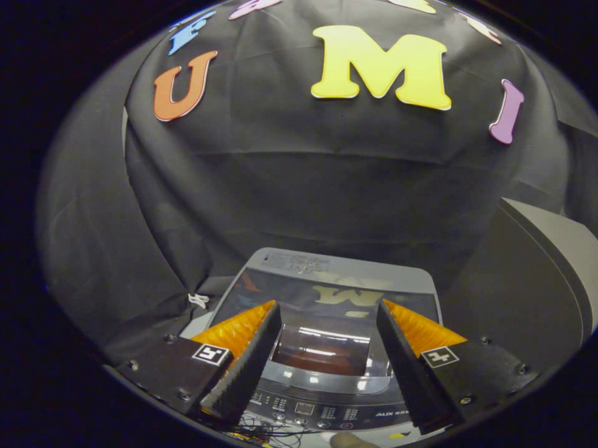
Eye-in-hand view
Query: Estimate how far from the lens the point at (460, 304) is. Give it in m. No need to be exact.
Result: 0.39 m
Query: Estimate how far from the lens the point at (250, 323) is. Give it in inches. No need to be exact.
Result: 4 in
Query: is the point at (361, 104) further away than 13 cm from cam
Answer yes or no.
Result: yes
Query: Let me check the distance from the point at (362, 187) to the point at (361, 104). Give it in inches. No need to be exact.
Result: 7 in
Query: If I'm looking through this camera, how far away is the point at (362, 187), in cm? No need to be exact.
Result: 37 cm
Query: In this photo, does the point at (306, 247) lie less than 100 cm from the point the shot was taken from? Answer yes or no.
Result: yes
